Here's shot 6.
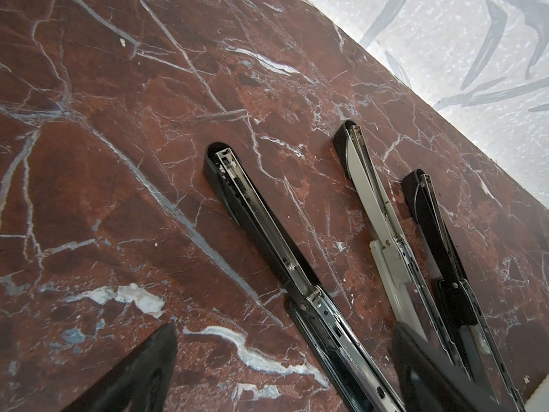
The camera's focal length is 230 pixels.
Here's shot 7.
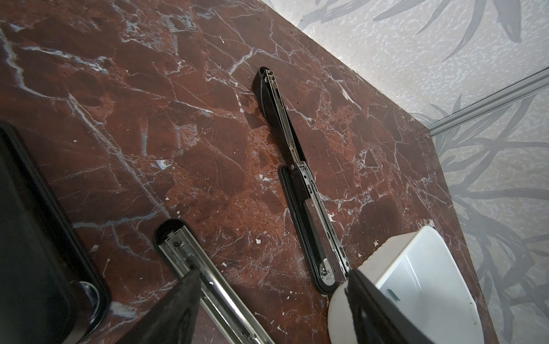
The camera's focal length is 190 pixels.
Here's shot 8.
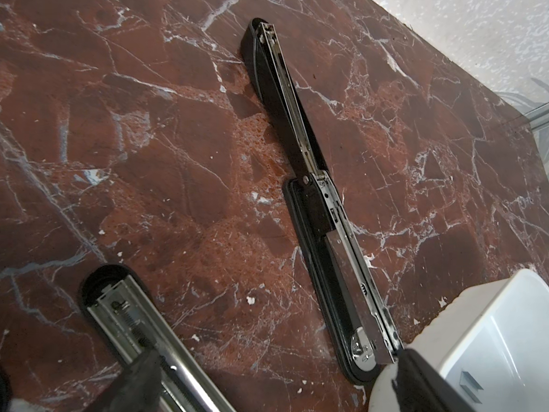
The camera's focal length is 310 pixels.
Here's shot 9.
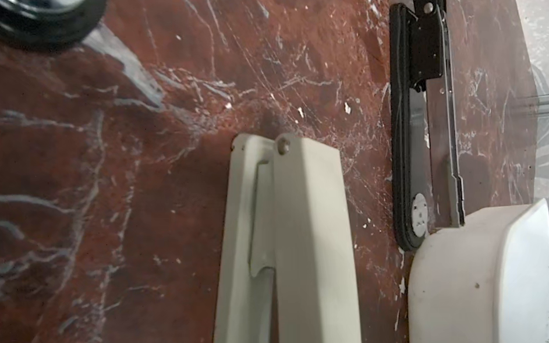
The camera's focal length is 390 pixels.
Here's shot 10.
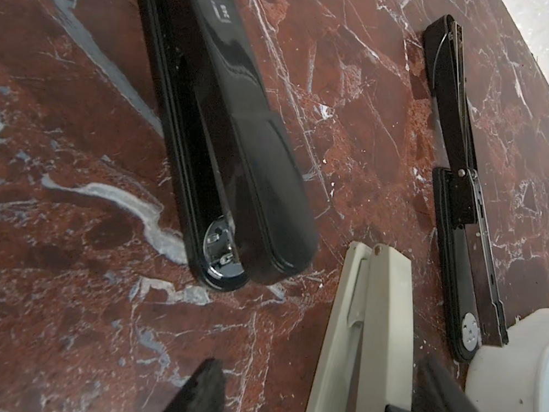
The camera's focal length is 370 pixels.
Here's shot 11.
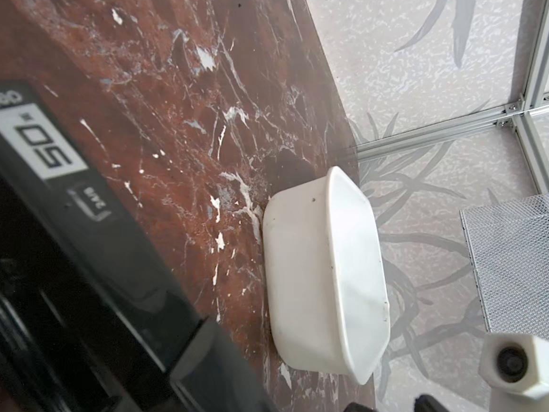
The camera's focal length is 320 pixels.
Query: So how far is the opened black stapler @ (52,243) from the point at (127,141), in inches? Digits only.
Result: 3.4
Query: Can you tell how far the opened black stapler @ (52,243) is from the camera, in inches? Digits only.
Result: 3.2
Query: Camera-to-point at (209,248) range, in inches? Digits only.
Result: 7.9
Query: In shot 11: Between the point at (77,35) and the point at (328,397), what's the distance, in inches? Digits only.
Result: 14.5
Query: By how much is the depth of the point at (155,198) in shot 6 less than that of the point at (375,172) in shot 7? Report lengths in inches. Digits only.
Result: 8.1
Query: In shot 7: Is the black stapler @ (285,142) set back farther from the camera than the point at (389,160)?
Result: nope
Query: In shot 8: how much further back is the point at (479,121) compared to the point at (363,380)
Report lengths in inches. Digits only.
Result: 10.9
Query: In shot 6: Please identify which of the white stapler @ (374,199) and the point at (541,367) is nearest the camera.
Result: white stapler @ (374,199)
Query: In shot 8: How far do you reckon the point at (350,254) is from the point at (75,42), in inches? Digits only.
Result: 9.3
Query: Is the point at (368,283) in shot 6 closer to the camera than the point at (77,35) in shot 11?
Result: nope
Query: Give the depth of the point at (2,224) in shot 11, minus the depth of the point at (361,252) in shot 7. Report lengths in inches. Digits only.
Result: -8.5
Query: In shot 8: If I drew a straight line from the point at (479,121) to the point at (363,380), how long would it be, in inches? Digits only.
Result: 18.5
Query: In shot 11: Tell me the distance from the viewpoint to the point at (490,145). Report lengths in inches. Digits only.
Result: 30.6
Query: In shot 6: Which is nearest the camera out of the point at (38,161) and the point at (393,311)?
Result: point at (38,161)
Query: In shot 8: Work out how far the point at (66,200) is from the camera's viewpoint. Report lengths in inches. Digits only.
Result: 7.0
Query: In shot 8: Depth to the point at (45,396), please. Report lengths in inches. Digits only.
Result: 6.0
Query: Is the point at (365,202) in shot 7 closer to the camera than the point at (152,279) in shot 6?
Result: nope
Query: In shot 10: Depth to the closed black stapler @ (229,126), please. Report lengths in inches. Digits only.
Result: 5.8
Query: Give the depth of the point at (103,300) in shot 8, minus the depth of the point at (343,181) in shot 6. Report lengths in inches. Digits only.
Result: -4.7
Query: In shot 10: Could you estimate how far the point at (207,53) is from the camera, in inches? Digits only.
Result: 5.9
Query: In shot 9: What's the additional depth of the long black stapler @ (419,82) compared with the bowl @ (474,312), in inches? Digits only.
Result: 1.5
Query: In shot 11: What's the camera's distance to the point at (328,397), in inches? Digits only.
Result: 13.6
